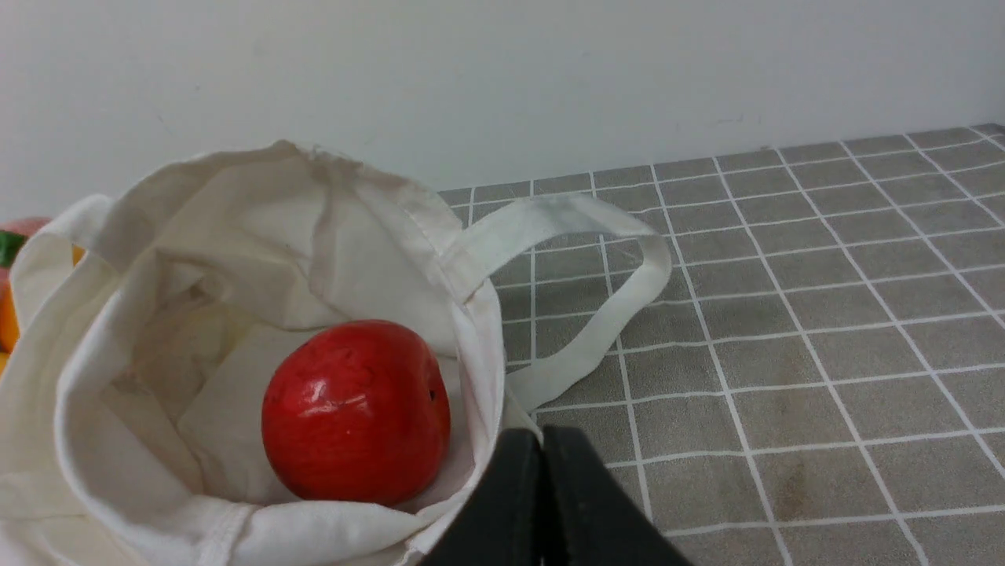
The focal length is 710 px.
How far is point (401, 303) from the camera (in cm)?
37.3
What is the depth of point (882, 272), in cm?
44.0
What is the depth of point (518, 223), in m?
0.311
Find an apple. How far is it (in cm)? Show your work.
Pixel: (355, 412)
Edge pixels: (261, 413), (450, 413)
Size in the image = 450 − 261 = 189 px
Actual size ≈ 8.0 cm
Distance = focal length × actual size / size in the image = 710 × 8.0 / 189 = 30.1 cm
